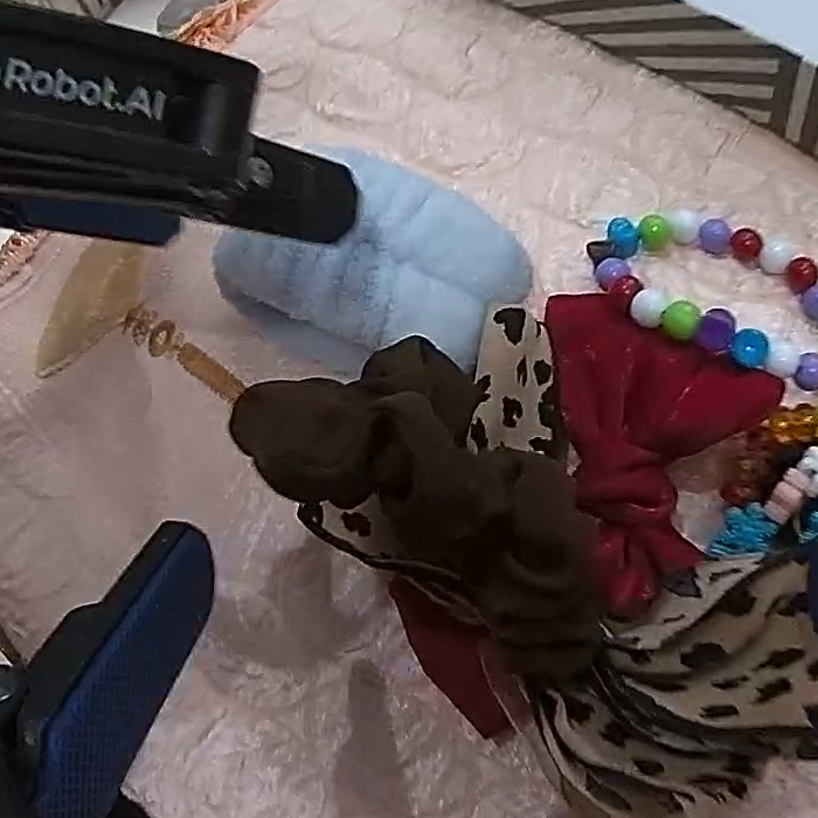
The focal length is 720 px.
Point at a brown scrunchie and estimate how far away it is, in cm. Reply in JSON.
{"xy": [403, 439], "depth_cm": 10.4}
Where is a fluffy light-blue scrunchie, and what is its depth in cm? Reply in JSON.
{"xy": [422, 265], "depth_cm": 17.0}
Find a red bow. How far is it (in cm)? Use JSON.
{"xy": [643, 397], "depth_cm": 16.5}
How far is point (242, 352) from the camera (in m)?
0.201
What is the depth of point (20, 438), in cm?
19.6
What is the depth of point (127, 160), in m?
0.086
